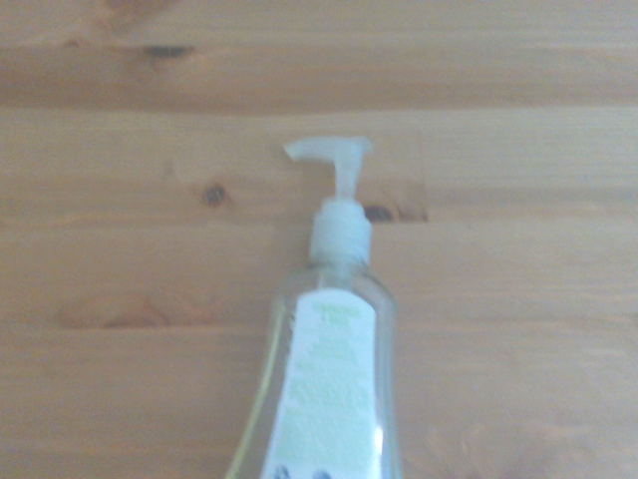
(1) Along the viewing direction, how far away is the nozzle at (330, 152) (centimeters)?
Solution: 31.2
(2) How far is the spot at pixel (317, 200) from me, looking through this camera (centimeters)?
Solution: 30.5
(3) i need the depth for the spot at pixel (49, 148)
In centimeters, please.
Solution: 30.5
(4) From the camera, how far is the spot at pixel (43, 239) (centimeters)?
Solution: 29.3
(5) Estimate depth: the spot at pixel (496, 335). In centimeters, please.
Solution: 29.1
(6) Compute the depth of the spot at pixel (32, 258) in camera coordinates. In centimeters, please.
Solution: 29.0
